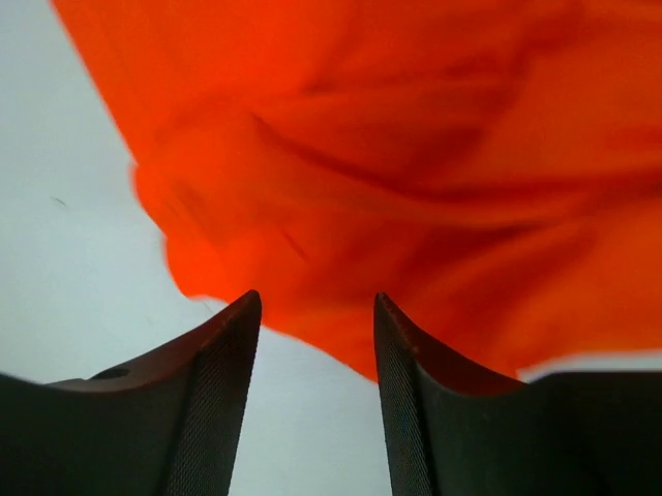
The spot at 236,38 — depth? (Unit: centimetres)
Approximately 17.7 centimetres

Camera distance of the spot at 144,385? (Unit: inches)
Approximately 2.5 inches

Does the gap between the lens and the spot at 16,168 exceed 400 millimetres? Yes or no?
No

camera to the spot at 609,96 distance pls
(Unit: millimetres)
Approximately 172 millimetres

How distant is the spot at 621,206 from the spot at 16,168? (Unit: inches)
Approximately 12.0 inches

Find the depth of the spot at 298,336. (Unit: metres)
Approximately 0.234 metres

